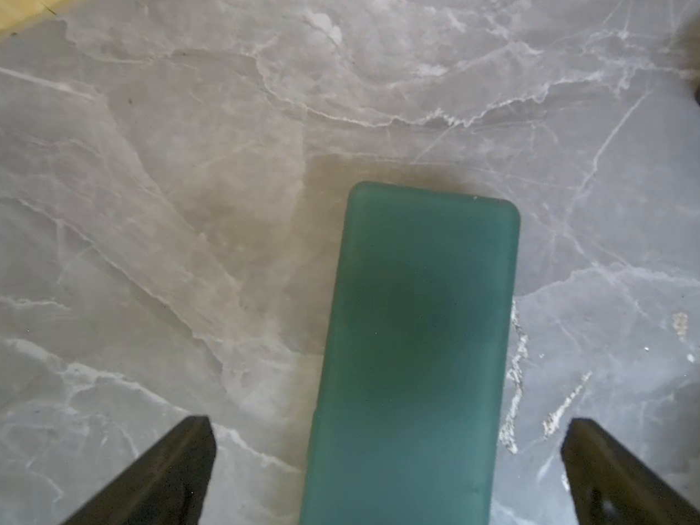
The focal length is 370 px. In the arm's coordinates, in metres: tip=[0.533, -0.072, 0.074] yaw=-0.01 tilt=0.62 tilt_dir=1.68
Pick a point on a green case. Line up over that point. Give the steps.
Green case: pixel (417, 366)
Spot straight below the gripper: (392, 390)
Error right in the picture ≈ 0.010 m
Error up in the picture ≈ 0.008 m
Picture right, in the arm's axes = (cos(yaw), sin(yaw)) = (cos(-0.01), sin(-0.01)) = (1.000, -0.010)
Picture up, in the arm's axes = (-sin(yaw), cos(yaw)) = (0.010, 1.000)
Move = error right · picture right + error up · picture up = 0.010 · (1.000, -0.010) + 0.008 · (0.010, 1.000) = (0.010, 0.008) m
New position = tip + move = (0.533, -0.072) + (0.010, 0.008) = (0.543, -0.064) m
Distance to move = √(0.010² + 0.008²) = 0.013 m
Lined up to begin with (within 0.02 m)? 0.013 < 0.02, so yes
